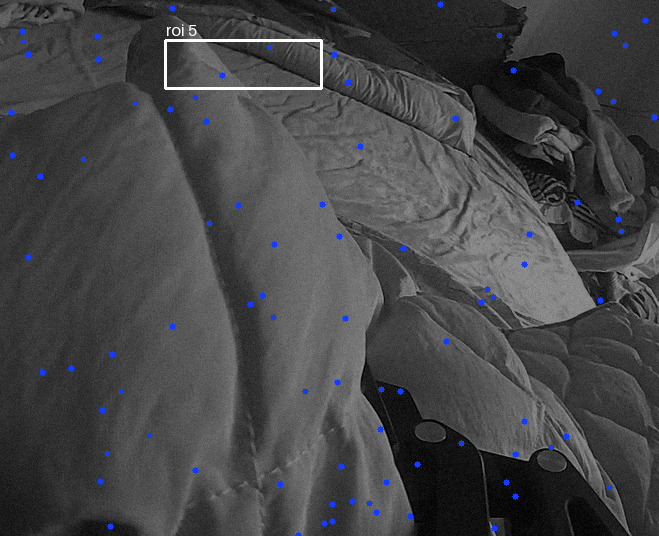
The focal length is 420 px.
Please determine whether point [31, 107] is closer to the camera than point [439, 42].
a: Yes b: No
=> a
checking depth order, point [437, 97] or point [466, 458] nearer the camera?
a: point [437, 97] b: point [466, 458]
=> b
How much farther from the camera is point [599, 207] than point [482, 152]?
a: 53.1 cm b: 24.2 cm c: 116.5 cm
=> b
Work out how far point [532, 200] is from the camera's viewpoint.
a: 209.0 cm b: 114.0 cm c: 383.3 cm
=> b
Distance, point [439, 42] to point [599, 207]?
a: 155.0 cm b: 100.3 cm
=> b
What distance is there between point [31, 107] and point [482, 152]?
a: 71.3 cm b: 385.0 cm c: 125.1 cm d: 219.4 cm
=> c
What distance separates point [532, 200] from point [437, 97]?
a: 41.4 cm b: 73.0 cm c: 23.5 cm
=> a
